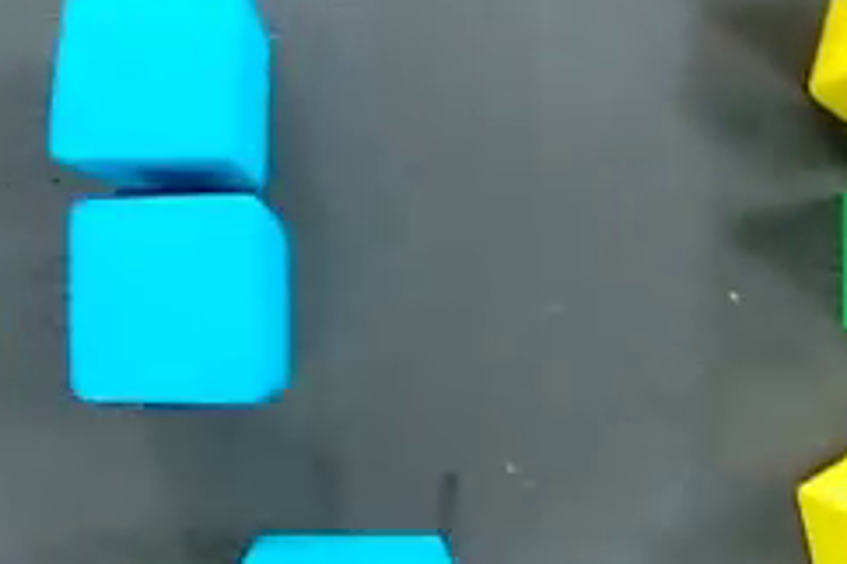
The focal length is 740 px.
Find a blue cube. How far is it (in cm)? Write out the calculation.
Location: (176, 271)
Endpoints: (178, 197), (178, 404)
Span in pixels = 404 − 197 = 207 px
True span ≈ 3.0 cm
Distance from the camera = focal length × true span ÷ span in pixels = 740 × 3.0 ÷ 207 = 10.7 cm
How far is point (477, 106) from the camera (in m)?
0.132
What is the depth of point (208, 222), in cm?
10.5
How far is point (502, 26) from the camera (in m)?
0.132
